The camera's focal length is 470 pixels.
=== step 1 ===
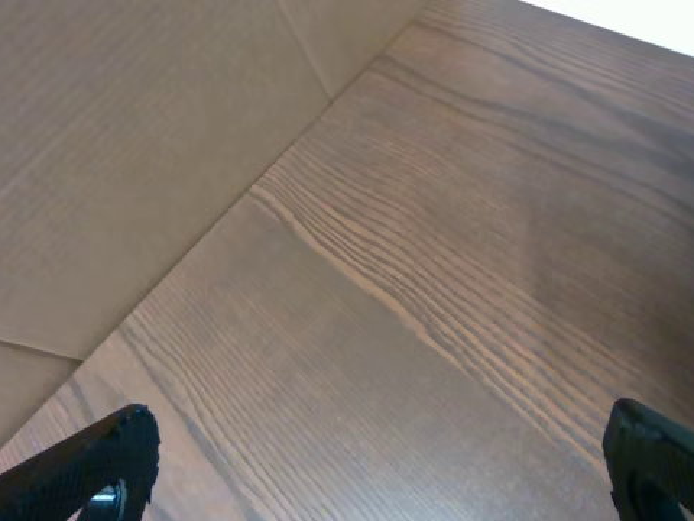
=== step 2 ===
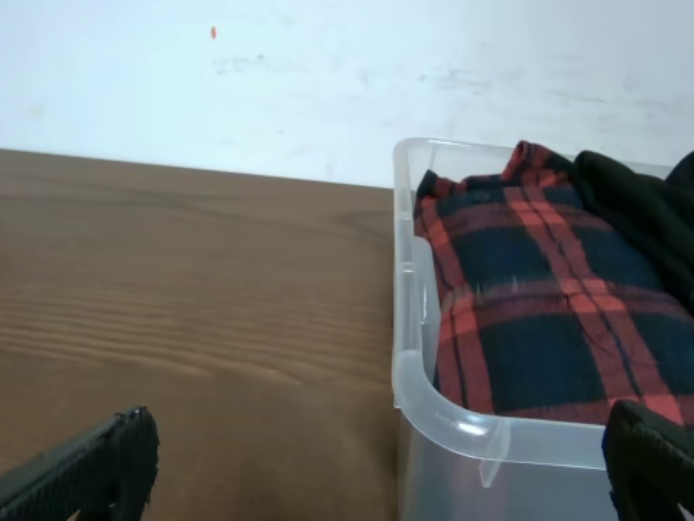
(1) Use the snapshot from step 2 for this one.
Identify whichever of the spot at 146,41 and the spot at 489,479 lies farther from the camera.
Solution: The spot at 146,41
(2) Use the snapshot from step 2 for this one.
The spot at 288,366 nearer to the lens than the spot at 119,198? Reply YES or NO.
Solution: YES
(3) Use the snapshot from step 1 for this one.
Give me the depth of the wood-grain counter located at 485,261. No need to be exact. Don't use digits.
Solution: Fifteen inches
